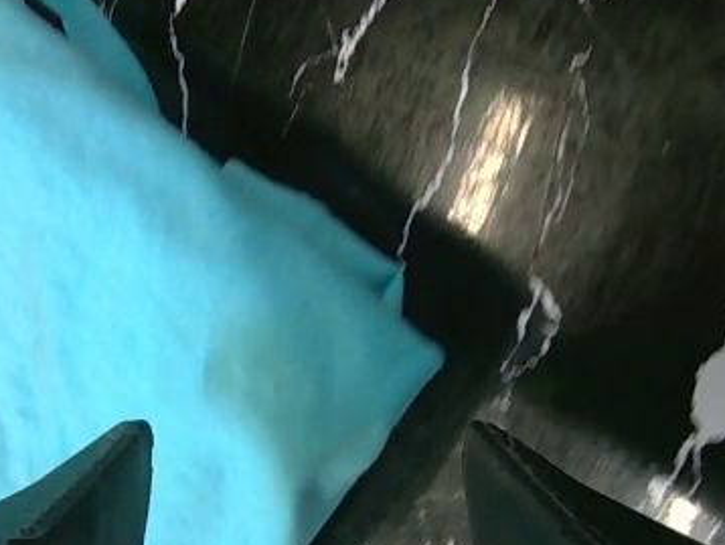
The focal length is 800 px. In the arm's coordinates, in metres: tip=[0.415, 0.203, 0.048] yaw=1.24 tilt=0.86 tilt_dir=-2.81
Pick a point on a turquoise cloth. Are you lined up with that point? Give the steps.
Turquoise cloth: pixel (69, 276)
Where the gripper would land if it went straight down: (346, 419)
Gap right in the image ≈ -0.063 m
Gap up in the image ≈ 0.026 m
Image right, in the arm's axes = (cos(yaw), sin(yaw)) = (cos(1.24), sin(1.24)) = (0.325, 0.946)
Image up, in the arm's axes = (-sin(yaw), cos(yaw)) = (-0.946, 0.325)
Move = gap right × image right + gap up × image up = -0.063 × (0.325, 0.946) + 0.026 × (-0.946, 0.325) = (-0.045, -0.051) m
Goal = tip + move = (0.415, 0.203) + (-0.045, -0.051) = (0.370, 0.152) m
Distance to move = √((-0.045)² + (-0.051)²) = 0.068 m
Lined up (within 0.02 m)? 0.068 ≥ 0.02, so no
